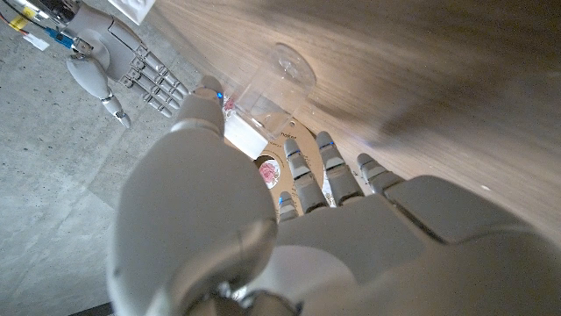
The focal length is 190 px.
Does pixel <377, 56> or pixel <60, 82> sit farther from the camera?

Pixel <60, 82>.

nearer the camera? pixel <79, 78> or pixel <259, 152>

Pixel <259, 152>.

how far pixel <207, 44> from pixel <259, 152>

10.4in.

